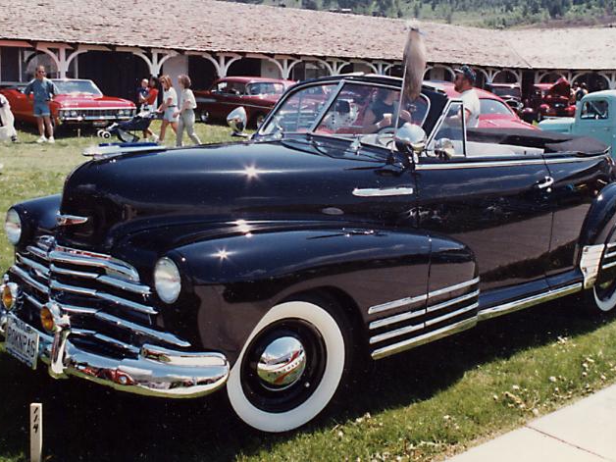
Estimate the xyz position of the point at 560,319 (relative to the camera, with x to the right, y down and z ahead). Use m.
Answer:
(1.95, 0.68, 5.87)

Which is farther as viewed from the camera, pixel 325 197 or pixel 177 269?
pixel 325 197

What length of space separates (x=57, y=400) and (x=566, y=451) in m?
2.61

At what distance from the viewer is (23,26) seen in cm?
2248

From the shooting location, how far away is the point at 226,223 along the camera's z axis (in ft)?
11.9

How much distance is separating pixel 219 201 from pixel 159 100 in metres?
23.1

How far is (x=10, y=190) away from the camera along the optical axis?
33.7 ft

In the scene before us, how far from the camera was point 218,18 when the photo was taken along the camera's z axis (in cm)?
2876

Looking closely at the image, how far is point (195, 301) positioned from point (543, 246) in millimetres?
2811

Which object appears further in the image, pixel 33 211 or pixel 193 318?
pixel 33 211

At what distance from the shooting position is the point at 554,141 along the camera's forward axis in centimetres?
623

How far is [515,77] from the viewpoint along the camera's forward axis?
39.8 metres

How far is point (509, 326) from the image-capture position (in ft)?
18.5

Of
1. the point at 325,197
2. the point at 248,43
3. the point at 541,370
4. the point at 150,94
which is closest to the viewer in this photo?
the point at 325,197

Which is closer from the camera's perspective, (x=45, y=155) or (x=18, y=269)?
(x=18, y=269)

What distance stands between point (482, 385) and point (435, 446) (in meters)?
0.86

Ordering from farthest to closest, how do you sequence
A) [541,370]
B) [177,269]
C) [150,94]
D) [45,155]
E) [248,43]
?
[248,43], [150,94], [45,155], [541,370], [177,269]

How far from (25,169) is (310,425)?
9907 millimetres

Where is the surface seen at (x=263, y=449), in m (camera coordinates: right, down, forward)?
(-0.21, 1.03, 3.59)

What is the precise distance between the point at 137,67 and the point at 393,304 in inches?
1000

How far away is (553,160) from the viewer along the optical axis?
527cm

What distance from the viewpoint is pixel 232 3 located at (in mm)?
31738

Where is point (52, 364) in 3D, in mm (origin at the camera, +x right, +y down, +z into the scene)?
(-1131, 591, 3407)
